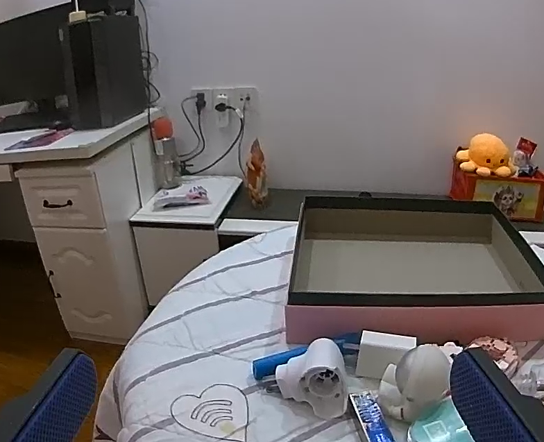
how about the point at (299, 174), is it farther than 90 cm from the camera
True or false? True.
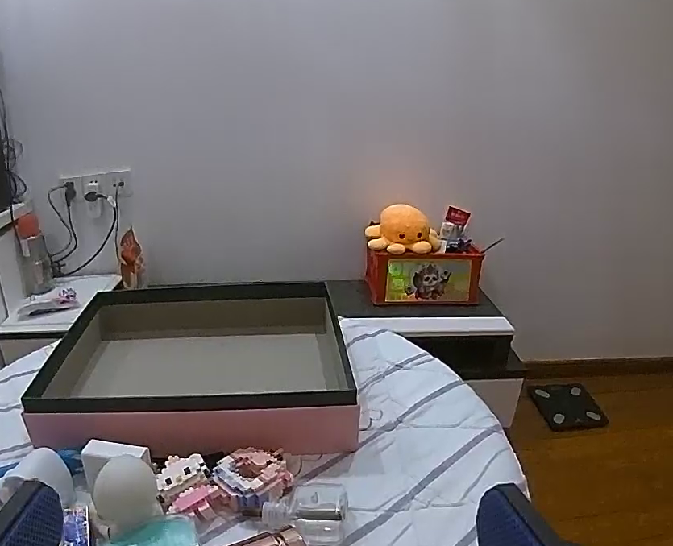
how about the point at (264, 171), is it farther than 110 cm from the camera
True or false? True.
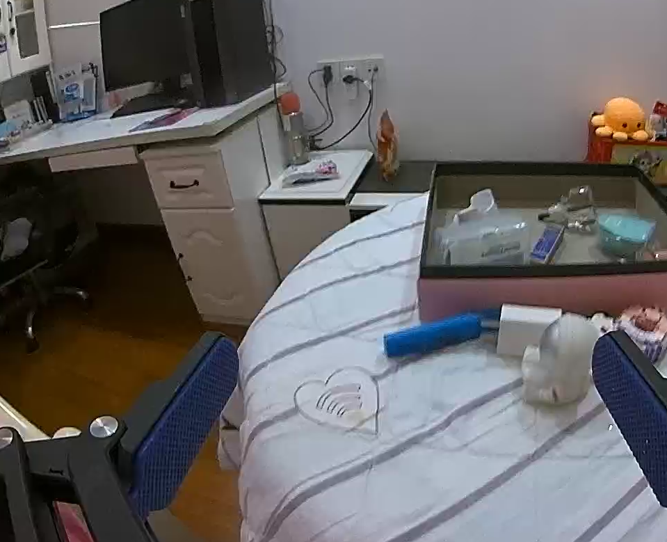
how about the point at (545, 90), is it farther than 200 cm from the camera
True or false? False.
